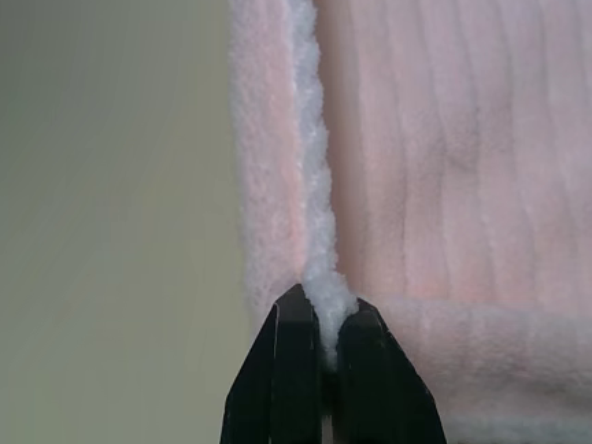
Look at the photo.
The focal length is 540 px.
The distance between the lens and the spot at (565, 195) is 6 inches.
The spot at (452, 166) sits 6 inches from the camera.
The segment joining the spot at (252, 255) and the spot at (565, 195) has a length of 4 inches.
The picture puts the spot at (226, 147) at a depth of 7 inches.
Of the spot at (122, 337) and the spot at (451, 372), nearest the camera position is the spot at (451, 372).
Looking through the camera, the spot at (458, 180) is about 6 inches away.
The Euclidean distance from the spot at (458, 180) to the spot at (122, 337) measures 4 inches.
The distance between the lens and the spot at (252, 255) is 5 inches.
